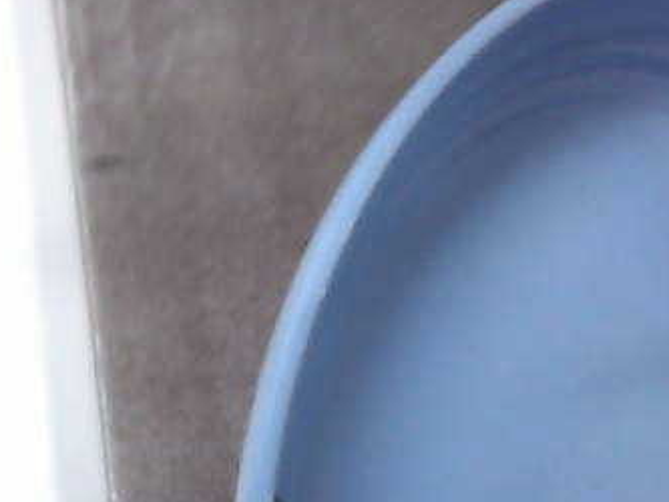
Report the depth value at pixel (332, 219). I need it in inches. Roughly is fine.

4 in from the camera.

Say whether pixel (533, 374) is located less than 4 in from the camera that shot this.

No

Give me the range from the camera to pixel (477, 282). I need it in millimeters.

Approximately 154 mm.

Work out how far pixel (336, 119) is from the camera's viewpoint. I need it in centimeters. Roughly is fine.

Approximately 28 cm.

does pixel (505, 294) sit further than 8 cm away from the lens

Yes

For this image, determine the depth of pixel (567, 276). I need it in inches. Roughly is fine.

Its depth is about 6 in.

